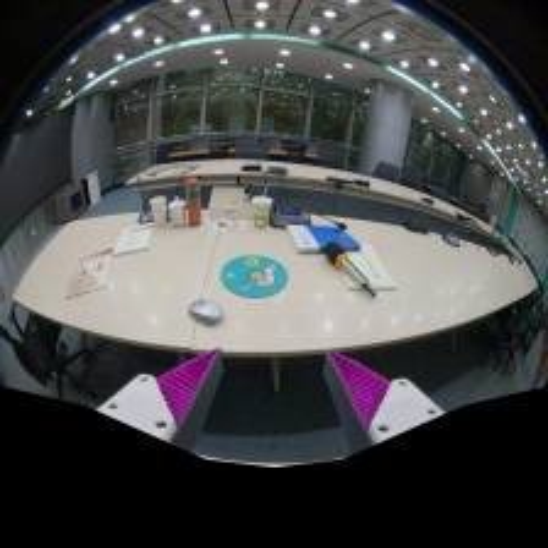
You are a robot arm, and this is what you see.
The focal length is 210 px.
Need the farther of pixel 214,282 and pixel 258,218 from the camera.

Pixel 258,218

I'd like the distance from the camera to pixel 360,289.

70 centimetres

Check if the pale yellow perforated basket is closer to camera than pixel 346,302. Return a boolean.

Pale yellow perforated basket not visible

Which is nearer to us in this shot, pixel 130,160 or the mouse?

The mouse

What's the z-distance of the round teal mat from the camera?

71 centimetres

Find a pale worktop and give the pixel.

148,307

